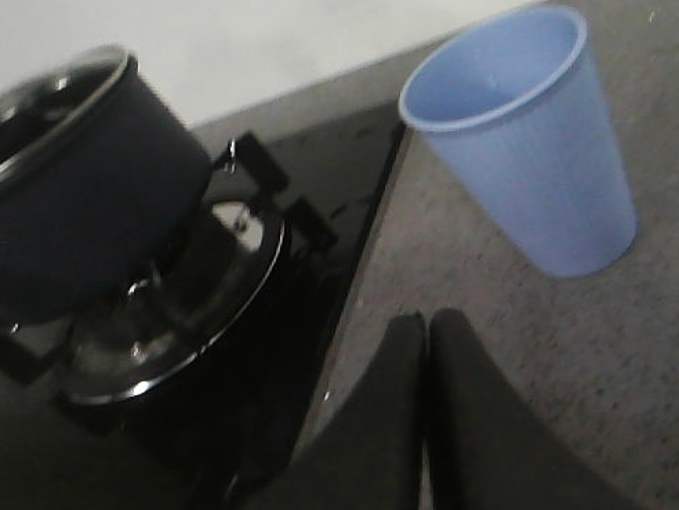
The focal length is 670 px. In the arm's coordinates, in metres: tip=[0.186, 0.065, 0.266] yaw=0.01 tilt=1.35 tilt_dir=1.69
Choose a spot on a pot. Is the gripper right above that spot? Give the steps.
Pot: at (97, 173)
Going straight down, the gripper lands: below the image
Offset right in the image ≈ -0.198 m
Offset up in the image ≈ 0.217 m
Image right, in the arm's axes = (cos(yaw), sin(yaw)) = (cos(0.01), sin(0.01)) = (1.000, 0.010)
Image up, in the arm's axes = (-sin(yaw), cos(yaw)) = (-0.010, 1.000)
Move = offset right × image right + offset up × image up = -0.198 × (1.000, 0.010) + 0.217 × (-0.010, 1.000) = (-0.200, 0.215) m
New position = tip + move = (0.186, 0.065) + (-0.200, 0.215) = (-0.014, 0.280) m
Length of the move = √((-0.200)² + 0.215²) = 0.294 m
Lined up (within 0.02 m)? 0.294 ≥ 0.02, so no
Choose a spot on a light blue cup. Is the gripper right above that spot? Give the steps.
Light blue cup: at (544, 145)
Going straight down, the gripper lands: below the image
Offset right in the image ≈ 0.020 m
Offset up in the image ≈ 0.136 m
Image right, in the arm's axes = (cos(yaw), sin(yaw)) = (cos(0.01), sin(0.01)) = (1.000, 0.010)
Image up, in the arm's axes = (-sin(yaw), cos(yaw)) = (-0.010, 1.000)
Move = offset right × image right + offset up × image up = 0.020 × (1.000, 0.010) + 0.136 × (-0.010, 1.000) = (0.019, 0.136) m
New position = tip + move = (0.186, 0.065) + (0.019, 0.136) = (0.205, 0.201) m
Length of the move = √(0.019² + 0.136²) = 0.137 m
Lined up (within 0.02 m)? 0.137 ≥ 0.02, so no
